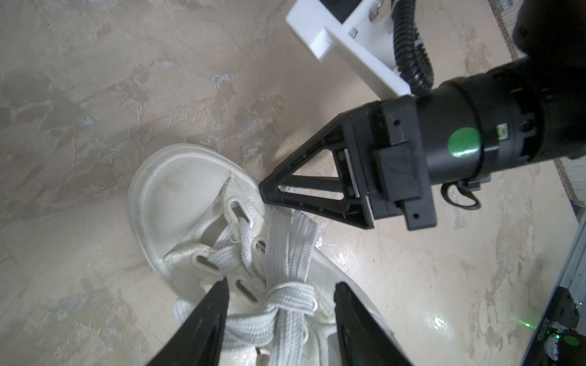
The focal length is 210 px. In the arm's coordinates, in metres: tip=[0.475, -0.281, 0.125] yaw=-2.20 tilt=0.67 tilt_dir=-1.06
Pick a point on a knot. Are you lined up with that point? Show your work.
Knot: at (291, 296)
Going straight down, the gripper lands at: (259, 270)
Error right in the image ≈ 0.014 m
Error up in the image ≈ -0.009 m
Image right, in the arm's axes = (cos(yaw), sin(yaw)) = (cos(-2.20), sin(-2.20)) = (-0.589, -0.808)
Image up, in the arm's axes = (-sin(yaw), cos(yaw)) = (0.808, -0.589)
Move = error right × image right + error up × image up = 0.014 × (-0.589, -0.808) + (-0.009) × (0.808, -0.589) = (-0.016, -0.006) m
New position = tip + move = (0.475, -0.281) + (-0.016, -0.006) = (0.459, -0.287) m
Distance to move = √((-0.016)² + (-0.006)²) = 0.017 m
Lined up (within 0.02 m)? 0.017 < 0.02, so yes
